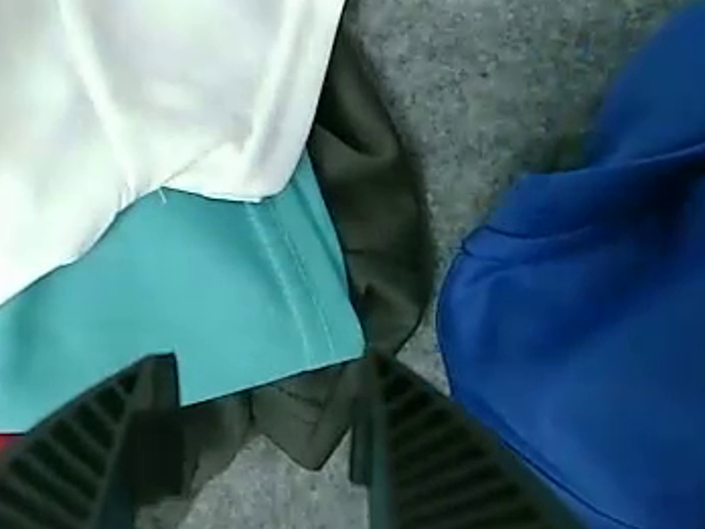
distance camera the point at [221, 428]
around 25.9 cm
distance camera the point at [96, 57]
around 22.3 cm
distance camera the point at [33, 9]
around 22.3 cm
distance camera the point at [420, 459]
around 10.8 cm
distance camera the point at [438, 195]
around 29.2 cm
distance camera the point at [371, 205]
around 27.2 cm
